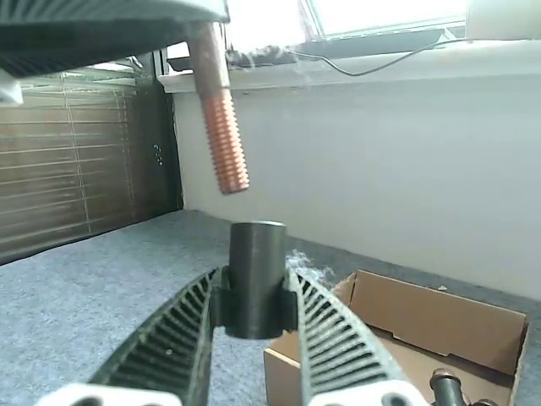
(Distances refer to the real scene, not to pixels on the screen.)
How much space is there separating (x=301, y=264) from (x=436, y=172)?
0.698ft

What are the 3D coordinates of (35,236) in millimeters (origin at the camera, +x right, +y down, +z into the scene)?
(-400, 54, 628)

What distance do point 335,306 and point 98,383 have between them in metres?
0.06

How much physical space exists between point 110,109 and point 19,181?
19.0 cm

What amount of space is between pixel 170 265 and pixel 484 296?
16.08 inches

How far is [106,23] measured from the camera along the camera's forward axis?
0.09 metres

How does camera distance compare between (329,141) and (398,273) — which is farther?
(329,141)

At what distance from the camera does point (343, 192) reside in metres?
0.55

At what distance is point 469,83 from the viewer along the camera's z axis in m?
0.41

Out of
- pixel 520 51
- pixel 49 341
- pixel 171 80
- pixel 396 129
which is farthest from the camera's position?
pixel 171 80

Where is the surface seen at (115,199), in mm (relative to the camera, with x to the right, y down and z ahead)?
(-307, -8, 716)

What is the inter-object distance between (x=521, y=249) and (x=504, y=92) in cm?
17.0

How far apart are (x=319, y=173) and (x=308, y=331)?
48.6 centimetres

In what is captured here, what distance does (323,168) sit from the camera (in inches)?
22.13

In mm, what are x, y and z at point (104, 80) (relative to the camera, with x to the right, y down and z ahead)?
(-305, -214, 667)

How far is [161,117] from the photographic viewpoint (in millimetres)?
755

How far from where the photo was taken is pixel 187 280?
1.654 ft

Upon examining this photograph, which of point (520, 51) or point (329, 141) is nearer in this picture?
point (520, 51)

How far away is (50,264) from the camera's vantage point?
574mm

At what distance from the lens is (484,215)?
17.19 inches

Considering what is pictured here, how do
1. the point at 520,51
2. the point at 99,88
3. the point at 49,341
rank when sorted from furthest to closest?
the point at 99,88 → the point at 49,341 → the point at 520,51

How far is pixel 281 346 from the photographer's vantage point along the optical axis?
295mm

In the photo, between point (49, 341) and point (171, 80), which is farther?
point (171, 80)
